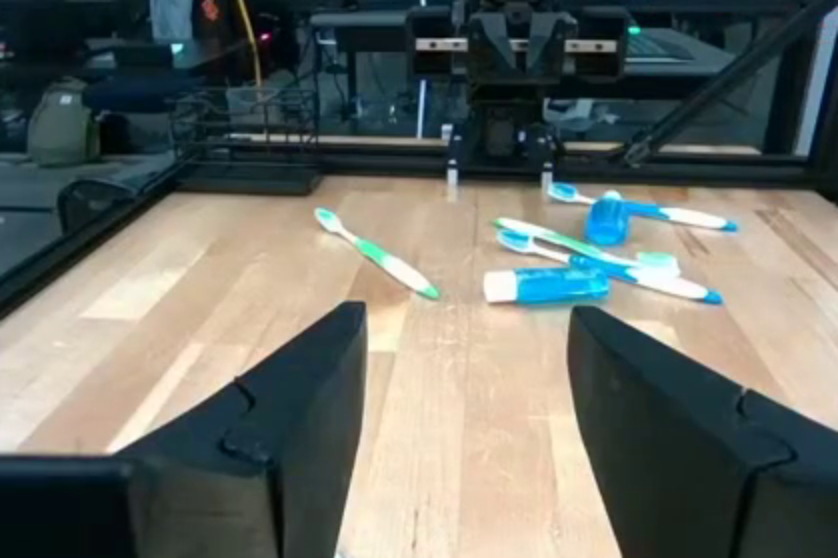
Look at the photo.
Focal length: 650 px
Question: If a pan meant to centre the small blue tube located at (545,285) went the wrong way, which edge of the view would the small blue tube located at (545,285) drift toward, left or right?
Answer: right

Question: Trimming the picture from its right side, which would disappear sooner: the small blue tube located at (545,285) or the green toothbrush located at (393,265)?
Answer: the small blue tube

